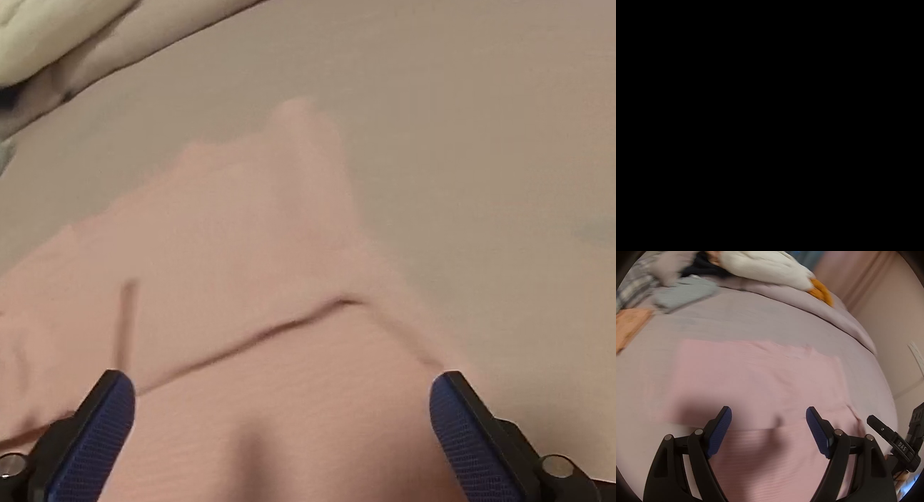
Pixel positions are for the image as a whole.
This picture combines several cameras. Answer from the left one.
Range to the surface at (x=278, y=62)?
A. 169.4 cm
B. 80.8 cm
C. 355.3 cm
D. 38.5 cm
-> D
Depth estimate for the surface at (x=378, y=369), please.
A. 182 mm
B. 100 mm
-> A
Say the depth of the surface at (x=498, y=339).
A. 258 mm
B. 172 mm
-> B
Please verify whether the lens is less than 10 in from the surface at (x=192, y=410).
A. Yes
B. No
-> A
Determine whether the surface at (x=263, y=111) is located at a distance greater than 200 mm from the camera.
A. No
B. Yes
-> B
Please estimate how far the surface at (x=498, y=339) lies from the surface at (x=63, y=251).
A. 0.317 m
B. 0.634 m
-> A
